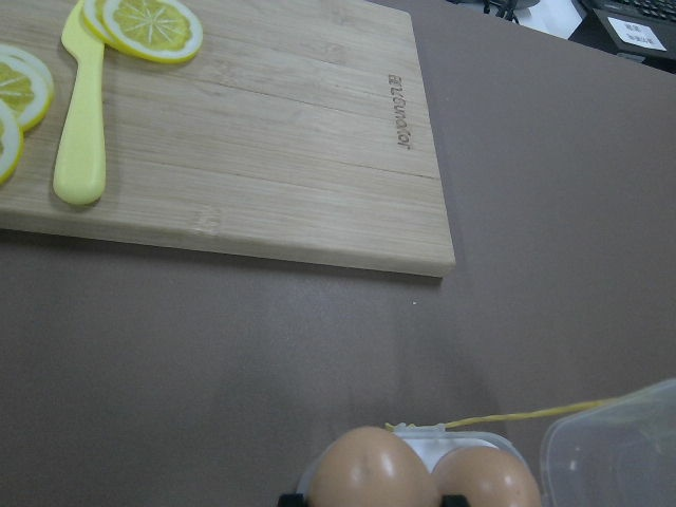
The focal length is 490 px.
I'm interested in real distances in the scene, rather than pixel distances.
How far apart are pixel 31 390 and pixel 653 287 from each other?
39.2 centimetres

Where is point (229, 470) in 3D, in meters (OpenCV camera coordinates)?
(-0.048, 0.094, 0.215)

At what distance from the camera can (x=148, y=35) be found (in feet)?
0.953

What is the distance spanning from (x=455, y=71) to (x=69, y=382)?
1.196ft

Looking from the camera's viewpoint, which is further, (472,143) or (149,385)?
(472,143)

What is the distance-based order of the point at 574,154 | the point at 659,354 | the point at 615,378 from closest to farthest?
the point at 615,378, the point at 659,354, the point at 574,154

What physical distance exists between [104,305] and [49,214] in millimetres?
49

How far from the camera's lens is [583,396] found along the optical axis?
0.292m

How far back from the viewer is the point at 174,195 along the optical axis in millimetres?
254

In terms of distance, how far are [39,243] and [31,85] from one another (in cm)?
8.4

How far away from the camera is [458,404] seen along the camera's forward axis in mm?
265

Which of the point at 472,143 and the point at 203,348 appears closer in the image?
the point at 203,348

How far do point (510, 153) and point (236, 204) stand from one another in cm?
23.1

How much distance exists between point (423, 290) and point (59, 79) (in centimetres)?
23.5

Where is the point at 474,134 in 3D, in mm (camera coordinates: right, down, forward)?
(106, -95, 382)

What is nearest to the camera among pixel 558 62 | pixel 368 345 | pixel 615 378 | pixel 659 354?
pixel 368 345

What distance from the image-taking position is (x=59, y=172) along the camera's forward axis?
0.232m

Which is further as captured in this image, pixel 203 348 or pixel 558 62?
pixel 558 62

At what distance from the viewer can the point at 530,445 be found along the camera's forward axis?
26.5 centimetres

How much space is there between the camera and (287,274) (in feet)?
0.892

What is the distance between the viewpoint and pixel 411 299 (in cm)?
28.9

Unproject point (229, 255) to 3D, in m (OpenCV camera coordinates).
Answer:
(-0.059, -0.001, 0.266)

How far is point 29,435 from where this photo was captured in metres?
0.199
